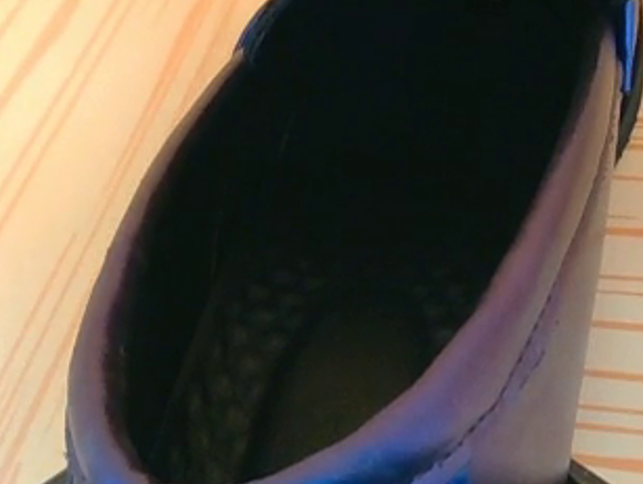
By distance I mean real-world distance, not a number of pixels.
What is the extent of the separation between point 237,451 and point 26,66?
79 mm

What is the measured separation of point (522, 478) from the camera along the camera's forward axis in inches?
3.74

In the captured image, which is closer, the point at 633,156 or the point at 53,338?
the point at 53,338

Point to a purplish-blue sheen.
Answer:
(363, 325)

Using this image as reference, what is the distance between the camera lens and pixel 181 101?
20.6 centimetres

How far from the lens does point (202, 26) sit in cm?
21.2

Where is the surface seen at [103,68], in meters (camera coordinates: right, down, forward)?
(-0.045, -0.035, 0.176)

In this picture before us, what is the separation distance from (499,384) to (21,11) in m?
0.110

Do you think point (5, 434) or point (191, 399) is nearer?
point (191, 399)

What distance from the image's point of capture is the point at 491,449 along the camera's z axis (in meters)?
0.087

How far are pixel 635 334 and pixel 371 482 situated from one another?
134 mm

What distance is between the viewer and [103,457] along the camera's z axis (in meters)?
0.087

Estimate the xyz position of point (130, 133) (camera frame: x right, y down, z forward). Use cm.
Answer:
(-4.2, -2.4, 18.7)

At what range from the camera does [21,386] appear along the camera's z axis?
15.7 cm

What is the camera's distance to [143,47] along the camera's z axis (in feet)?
0.620

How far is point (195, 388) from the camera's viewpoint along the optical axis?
0.424ft

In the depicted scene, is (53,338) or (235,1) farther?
(235,1)

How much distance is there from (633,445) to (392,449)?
116 millimetres
